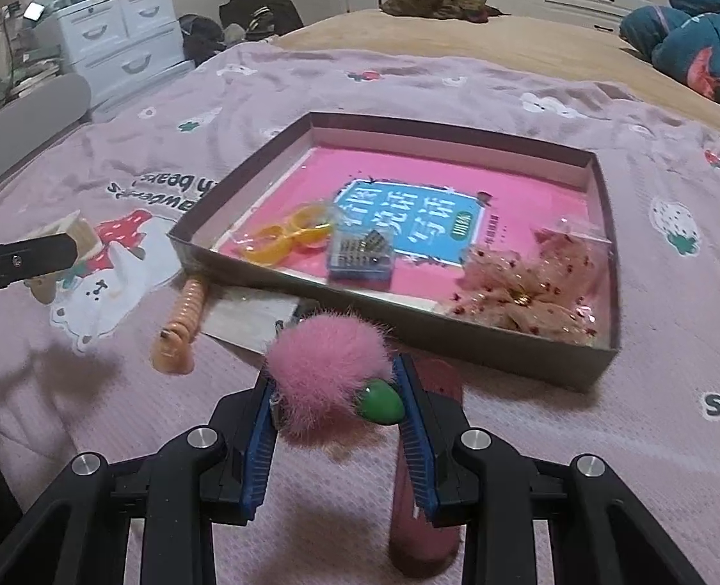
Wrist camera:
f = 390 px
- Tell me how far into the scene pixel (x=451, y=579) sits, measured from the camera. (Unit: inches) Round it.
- 5 in
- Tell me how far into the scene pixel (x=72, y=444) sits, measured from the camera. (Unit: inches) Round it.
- 7 in
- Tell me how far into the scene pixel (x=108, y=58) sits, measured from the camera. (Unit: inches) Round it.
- 41 in
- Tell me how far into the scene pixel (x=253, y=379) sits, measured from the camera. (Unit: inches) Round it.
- 9 in
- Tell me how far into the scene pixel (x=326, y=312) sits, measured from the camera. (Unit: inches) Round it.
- 9 in
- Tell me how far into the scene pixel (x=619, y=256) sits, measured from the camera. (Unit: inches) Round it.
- 10 in
